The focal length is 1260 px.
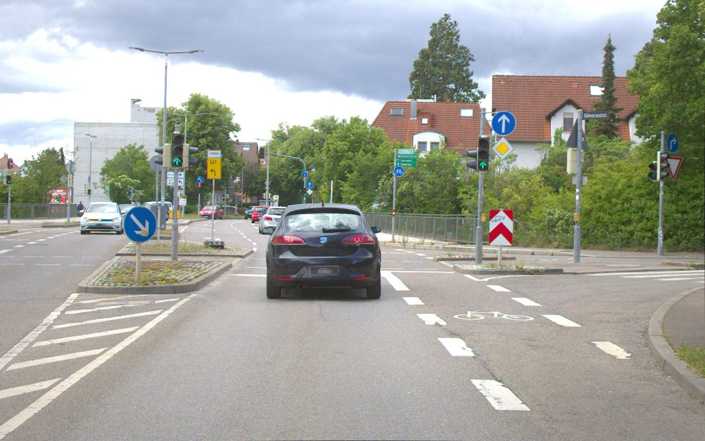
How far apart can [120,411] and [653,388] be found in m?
4.34

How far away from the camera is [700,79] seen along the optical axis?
123 feet

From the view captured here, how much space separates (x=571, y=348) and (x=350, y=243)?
554 centimetres

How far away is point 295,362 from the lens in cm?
1149

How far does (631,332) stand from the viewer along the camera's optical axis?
48.3ft

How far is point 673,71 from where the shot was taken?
3804 centimetres

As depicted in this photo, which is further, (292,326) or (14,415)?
(292,326)

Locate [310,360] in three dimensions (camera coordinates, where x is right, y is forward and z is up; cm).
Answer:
(-37, 1157, -132)

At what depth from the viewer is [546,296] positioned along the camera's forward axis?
65.5 ft

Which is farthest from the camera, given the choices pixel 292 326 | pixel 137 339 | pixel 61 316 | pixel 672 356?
pixel 61 316

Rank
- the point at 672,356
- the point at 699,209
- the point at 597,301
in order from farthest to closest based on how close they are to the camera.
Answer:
the point at 699,209 > the point at 597,301 > the point at 672,356

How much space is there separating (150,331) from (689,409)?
22.4 feet

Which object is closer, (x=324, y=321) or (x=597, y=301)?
(x=324, y=321)

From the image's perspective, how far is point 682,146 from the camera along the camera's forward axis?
3855 cm

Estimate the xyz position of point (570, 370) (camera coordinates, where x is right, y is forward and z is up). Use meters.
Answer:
(1.94, 11.12, -1.35)

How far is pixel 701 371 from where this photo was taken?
35.0ft

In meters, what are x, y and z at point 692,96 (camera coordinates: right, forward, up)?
(10.37, 38.14, 3.60)

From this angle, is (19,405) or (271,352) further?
(271,352)

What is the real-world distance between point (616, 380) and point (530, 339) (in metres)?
3.07

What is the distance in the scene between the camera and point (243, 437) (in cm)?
801

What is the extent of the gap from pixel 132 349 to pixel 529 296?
902 centimetres

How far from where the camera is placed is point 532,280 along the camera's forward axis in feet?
80.5

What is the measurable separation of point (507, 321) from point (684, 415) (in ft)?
21.9
